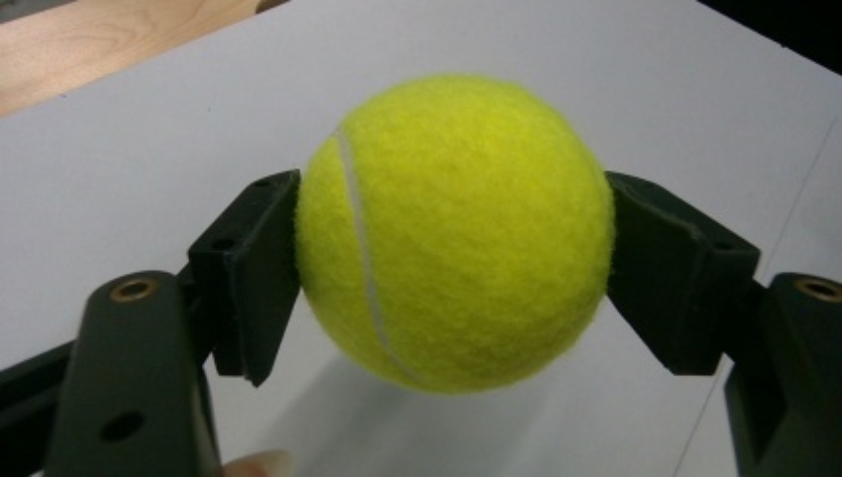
The bright yellow-green tennis ball is roughly 5.5 cm across.
